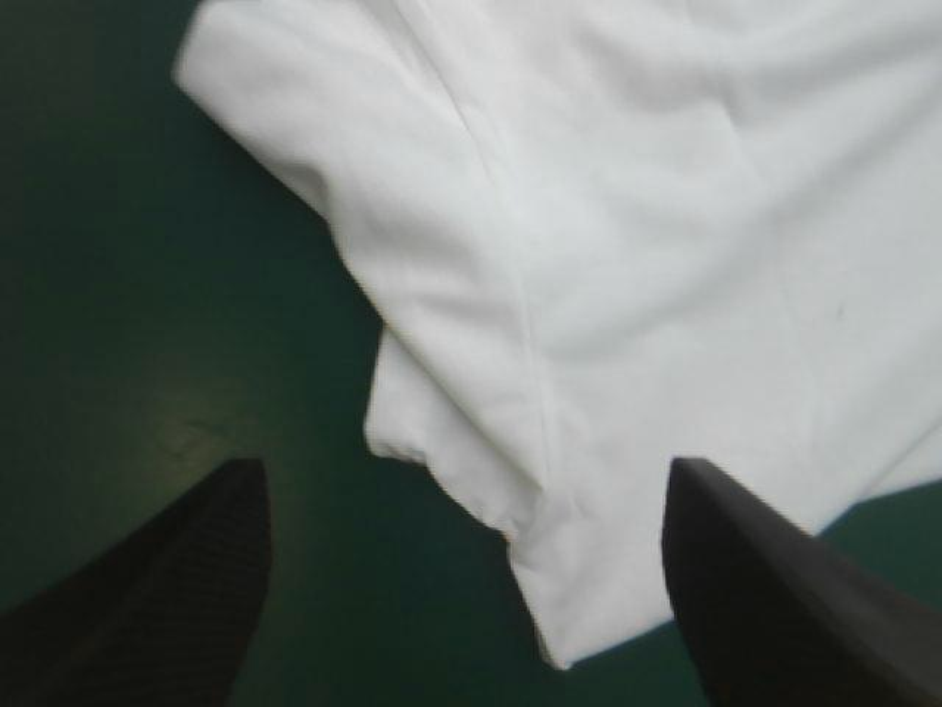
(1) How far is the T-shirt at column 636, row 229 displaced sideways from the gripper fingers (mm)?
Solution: 60 millimetres to the right
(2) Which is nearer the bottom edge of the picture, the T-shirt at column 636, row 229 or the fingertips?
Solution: the fingertips
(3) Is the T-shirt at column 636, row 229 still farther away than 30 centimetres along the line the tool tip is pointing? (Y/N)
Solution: N
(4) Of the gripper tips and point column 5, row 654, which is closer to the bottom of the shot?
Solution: point column 5, row 654
